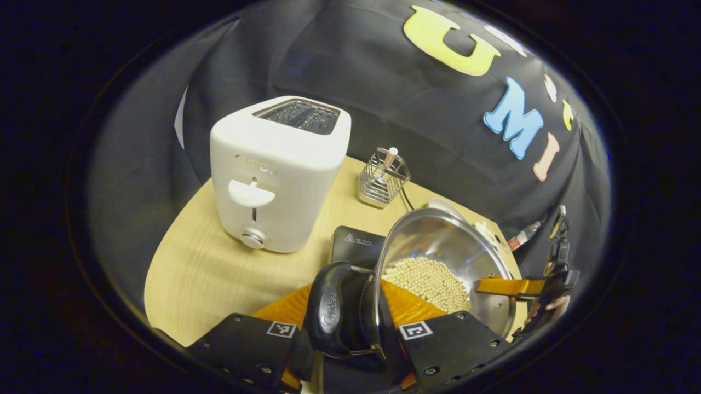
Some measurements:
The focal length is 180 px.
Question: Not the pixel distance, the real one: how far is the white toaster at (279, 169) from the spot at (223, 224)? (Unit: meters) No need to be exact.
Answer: 0.13

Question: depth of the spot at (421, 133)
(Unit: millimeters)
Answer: 470

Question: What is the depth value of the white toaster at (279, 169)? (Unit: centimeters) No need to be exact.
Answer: 12

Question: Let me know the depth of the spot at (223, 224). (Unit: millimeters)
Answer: 174

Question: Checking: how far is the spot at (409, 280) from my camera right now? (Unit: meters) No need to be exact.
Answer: 0.19

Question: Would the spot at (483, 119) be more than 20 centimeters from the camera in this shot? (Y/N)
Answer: Y

